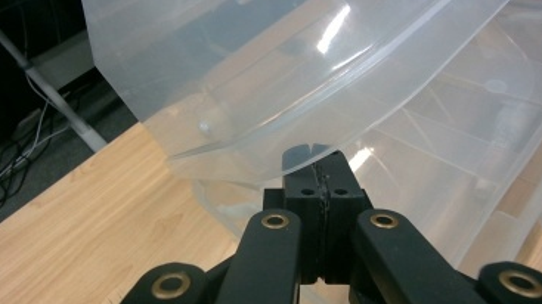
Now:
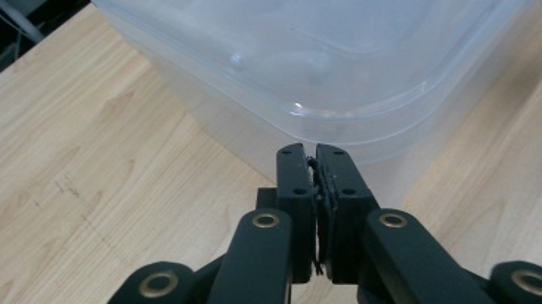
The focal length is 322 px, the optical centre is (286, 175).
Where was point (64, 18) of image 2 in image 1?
[87, 88]
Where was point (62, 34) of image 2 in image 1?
[116, 148]
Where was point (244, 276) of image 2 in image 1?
on the gripper
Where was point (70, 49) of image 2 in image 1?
[123, 163]
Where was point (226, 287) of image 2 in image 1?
on the gripper
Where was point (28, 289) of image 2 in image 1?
out of view
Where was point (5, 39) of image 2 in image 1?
[30, 105]
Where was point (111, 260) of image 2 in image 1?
out of view
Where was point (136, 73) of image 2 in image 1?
[184, 194]
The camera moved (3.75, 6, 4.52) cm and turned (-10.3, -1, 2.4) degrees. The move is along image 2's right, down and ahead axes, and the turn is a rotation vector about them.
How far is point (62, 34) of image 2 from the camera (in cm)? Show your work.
Same point in image 1: (116, 148)
Lens distortion: small
Corrected for the turn = (116, 148) rotated by (10.3, 1, -2.4) degrees = (116, 96)
Shift in y = 96 - 34 = 62 px
Pixels from centre = 96 - 175 = -79 px
Depth = (focal length * move down - pixels from centre * move ahead) / shift = (322 * 6 - (-79) * 4.52) / 62 = (1932 - (-357.08)) / 62 = 2289.08 / 62 = 36.9 cm
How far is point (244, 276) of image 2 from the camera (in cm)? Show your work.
Same point in image 1: it moves with the camera, so can't triangulate
Depth by eye ~ 6.0 cm
